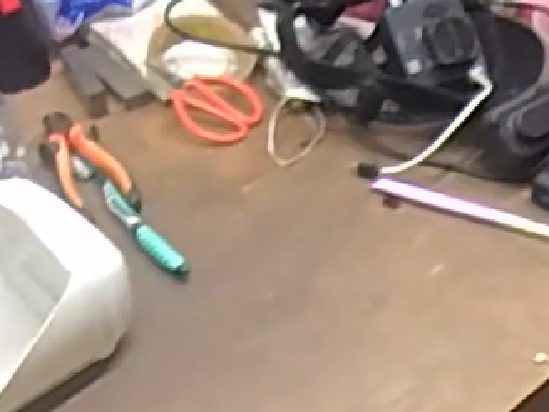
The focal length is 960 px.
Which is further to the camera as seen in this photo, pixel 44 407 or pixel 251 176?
pixel 251 176

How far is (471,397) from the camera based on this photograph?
58.6cm

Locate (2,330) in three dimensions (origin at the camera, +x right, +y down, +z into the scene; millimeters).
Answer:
(-188, 86, 658)

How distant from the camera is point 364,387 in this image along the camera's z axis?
1.951 feet

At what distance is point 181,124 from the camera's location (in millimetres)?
814

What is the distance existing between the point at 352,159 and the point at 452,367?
0.224 m

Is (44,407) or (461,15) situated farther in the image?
(461,15)

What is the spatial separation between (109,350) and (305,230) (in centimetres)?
19.1

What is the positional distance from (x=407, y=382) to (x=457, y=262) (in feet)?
0.395

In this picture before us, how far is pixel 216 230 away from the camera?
0.724m

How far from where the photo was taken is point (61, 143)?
31.53 inches

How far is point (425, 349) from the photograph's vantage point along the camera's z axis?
0.617 m

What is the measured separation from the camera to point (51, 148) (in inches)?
31.35

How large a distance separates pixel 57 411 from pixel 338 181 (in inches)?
11.33

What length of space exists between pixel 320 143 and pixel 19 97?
0.283 metres

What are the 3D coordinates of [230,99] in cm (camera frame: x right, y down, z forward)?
(-3.9, -9.3, 83.1)

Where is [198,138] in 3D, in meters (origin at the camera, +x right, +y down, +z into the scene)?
(-0.065, -0.057, 0.809)

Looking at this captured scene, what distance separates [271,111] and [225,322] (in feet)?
0.785

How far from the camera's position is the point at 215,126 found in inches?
31.96

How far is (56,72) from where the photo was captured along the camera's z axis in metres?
0.909
